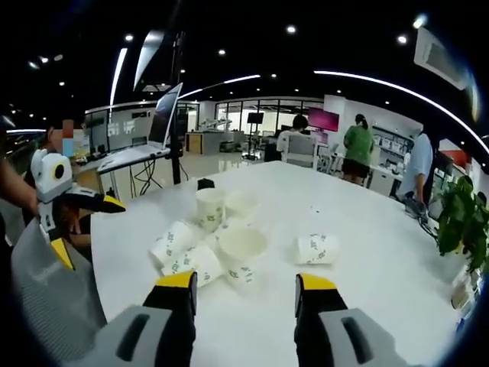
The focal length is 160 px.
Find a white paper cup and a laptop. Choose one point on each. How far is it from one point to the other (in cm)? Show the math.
White paper cup: at (241, 245), depth ≈ 22.4 cm
Laptop: at (165, 110), depth ≈ 50.6 cm
Gap across the image ≈ 51.2 cm
Depth gap = 50.6 - 22.4 = 28.2 cm
Total distance = √(gap across the image² + depth gap²) = √(51.2² + 28.2²) = 58.5 cm
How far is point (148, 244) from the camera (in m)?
0.301
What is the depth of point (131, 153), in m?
0.507
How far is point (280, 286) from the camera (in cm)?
24.3
